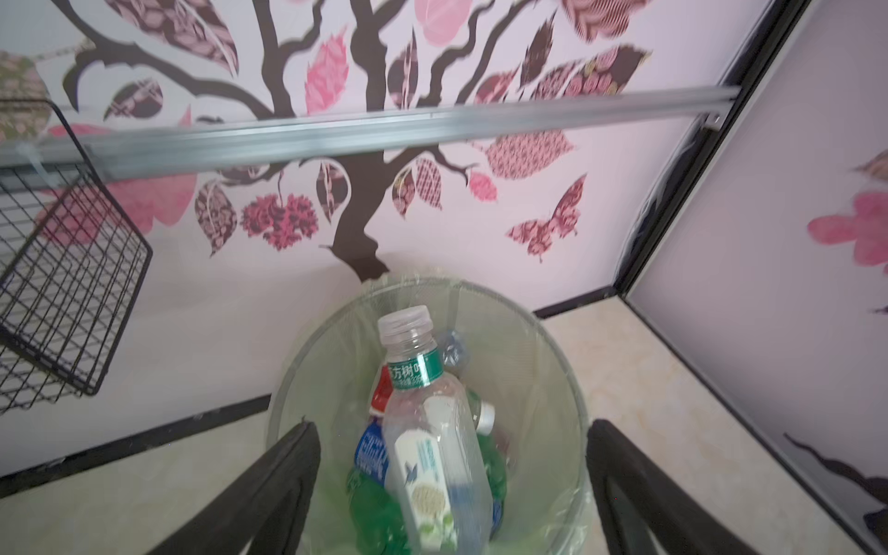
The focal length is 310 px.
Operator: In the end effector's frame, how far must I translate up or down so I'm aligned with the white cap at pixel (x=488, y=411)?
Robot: Go 0.197 meters down.
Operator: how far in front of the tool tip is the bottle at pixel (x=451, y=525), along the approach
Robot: The bottle at pixel (x=451, y=525) is 0.062 meters ahead.
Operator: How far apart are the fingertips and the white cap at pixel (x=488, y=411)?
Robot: That's about 0.267 meters.
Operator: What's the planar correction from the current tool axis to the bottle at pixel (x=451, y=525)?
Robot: Shift 0.003 meters right and 0.176 meters down.
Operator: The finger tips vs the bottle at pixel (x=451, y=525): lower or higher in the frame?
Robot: The finger tips are higher in the frame.
